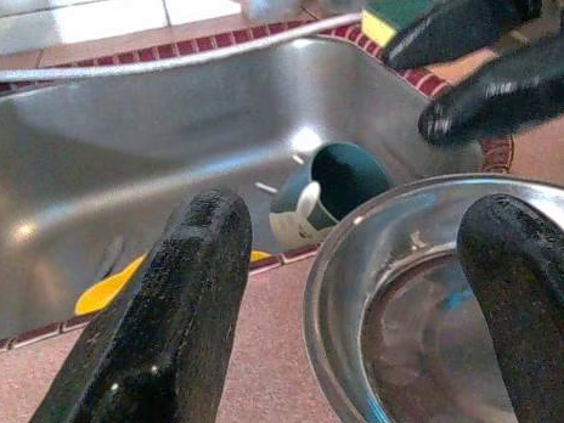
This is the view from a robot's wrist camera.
[INFO] depth reading for the spot at [548, 202] (metres): 0.211
[INFO] the spot at [249, 182] depth from viewpoint (metres): 0.552
[INFO] estimated depth of the spot at [216, 289] (metres): 0.080
[INFO] the spot at [164, 159] depth estimate (metres): 0.543
[INFO] how much farther the spot at [204, 43] is than the spot at [533, 361] (metres): 0.423
[INFO] the spot at [74, 210] z-depth (metres): 0.522
[INFO] est. distance the spot at [249, 182] to the spot at [204, 43] (metres): 0.155
[INFO] estimated 3D distance, the spot at [164, 159] to the spot at [74, 210] (metres): 0.104
